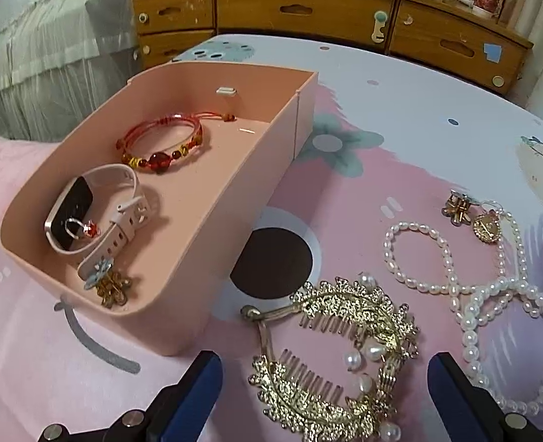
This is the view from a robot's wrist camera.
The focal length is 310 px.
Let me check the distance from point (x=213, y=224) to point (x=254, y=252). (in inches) 1.7 inches.
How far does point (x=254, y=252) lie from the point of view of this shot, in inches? 6.0 inches.
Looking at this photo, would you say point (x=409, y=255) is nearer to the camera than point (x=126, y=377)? No.
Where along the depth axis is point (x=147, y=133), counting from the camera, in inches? 8.7 inches.
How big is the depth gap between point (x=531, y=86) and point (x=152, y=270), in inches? 13.1 inches.
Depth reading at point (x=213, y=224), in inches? 4.5 inches.
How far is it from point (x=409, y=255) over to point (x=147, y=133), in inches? 8.0 inches.
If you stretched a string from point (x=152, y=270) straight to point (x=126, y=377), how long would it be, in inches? 2.1 inches.
